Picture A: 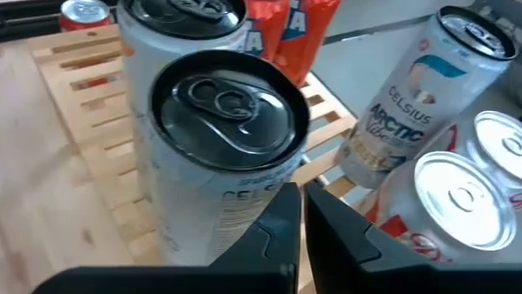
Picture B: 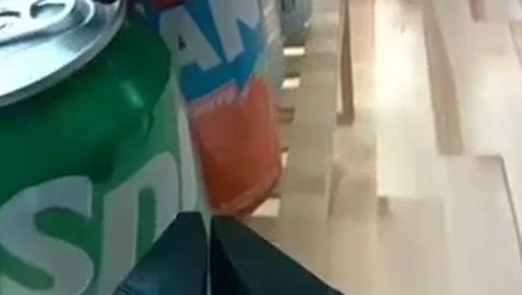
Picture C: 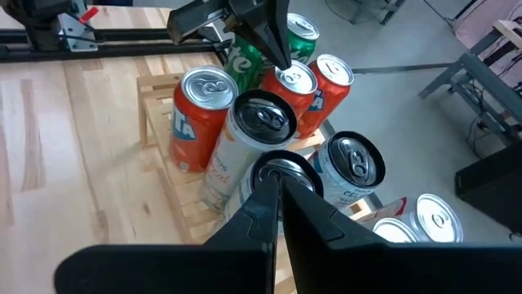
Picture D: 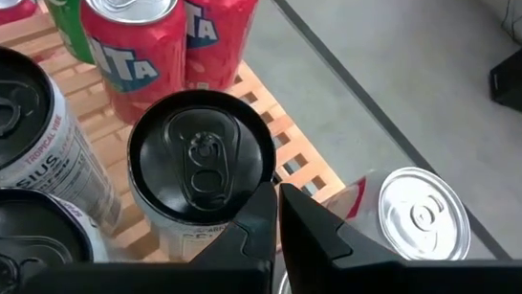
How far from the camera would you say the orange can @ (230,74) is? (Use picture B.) 18.4 cm.
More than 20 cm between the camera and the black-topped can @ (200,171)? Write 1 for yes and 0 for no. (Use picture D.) 0
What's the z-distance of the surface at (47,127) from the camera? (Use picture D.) 10.5 cm.
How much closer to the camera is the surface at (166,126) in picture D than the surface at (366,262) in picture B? 29.3 cm.
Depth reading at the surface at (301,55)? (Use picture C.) 37.0 cm.
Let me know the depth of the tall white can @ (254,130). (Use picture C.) 19.9 cm.
